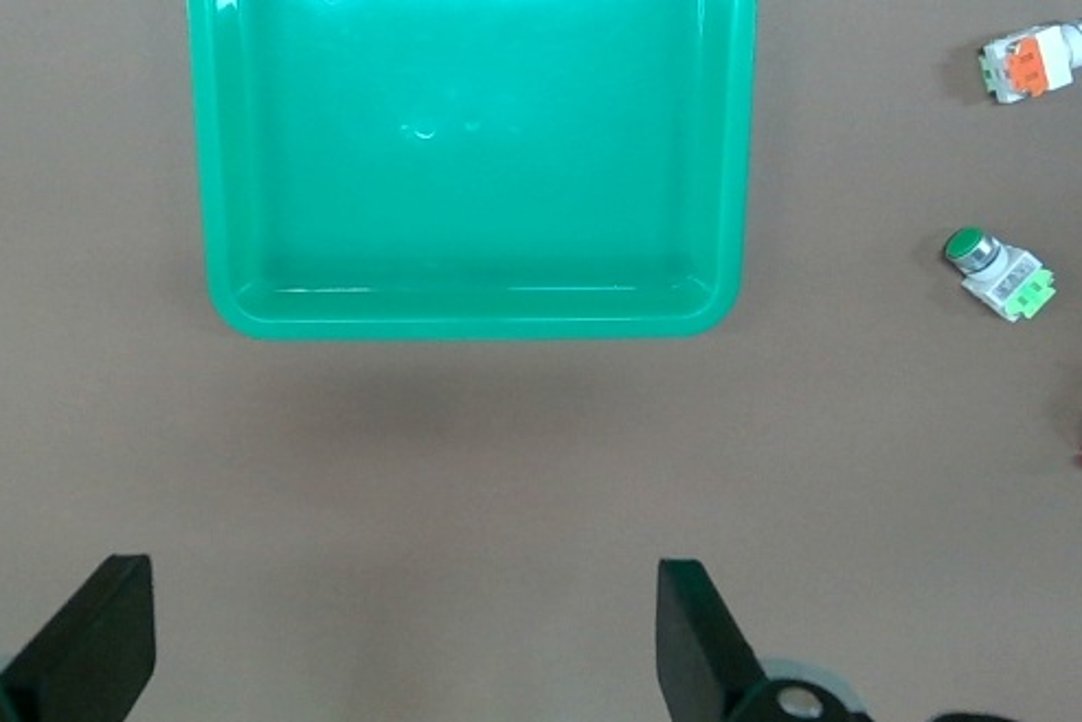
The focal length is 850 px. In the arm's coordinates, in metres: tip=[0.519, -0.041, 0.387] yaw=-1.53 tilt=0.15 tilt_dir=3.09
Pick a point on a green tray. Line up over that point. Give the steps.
Green tray: pixel (477, 102)
Spot straight below the gripper: (452, 207)
Offset right in the picture ≈ 0.017 m
Offset up in the picture ≈ 0.066 m
Picture right, in the arm's axes = (cos(yaw), sin(yaw)) = (cos(-1.53), sin(-1.53)) = (0.041, -0.999)
Picture up, in the arm's axes = (-sin(yaw), cos(yaw)) = (0.999, 0.041)
Move = offset right * picture right + offset up * picture up = 0.017 * (0.041, -0.999) + 0.066 * (0.999, 0.041) = (0.067, -0.014) m
Target = tip + move = (0.519, -0.041) + (0.067, -0.014) = (0.586, -0.055) m
Distance to move = sqrt(0.067^2 + (-0.014)^2) = 0.068 m
Lined up before moving (within 0.02 m)? 0.068 >= 0.02, so no
